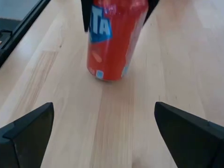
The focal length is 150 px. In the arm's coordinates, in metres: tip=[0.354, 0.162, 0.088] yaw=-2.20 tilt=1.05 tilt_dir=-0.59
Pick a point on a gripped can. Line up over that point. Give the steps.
Gripped can: pixel (115, 39)
Where the gripper would land: (104, 149)
Gap right in the picture ≈ 0.017 m
Gap up in the picture ≈ 0.096 m
Picture right, in the arm's axes = (cos(yaw), sin(yaw)) = (cos(-2.20), sin(-2.20)) = (-0.589, -0.808)
Picture up, in the arm's axes = (-sin(yaw), cos(yaw)) = (0.808, -0.589)
Move = gap right × picture right + gap up × picture up = 0.017 × (-0.589, -0.808) + 0.096 × (0.808, -0.589) = (0.068, -0.070) m
Target = tip + move = (0.354, 0.162) + (0.068, -0.070) = (0.422, 0.092) m
Length of the move = √(0.068² + (-0.070)²) = 0.098 m
Lined up before the move (within 0.02 m)? 0.098 ≥ 0.02, so no
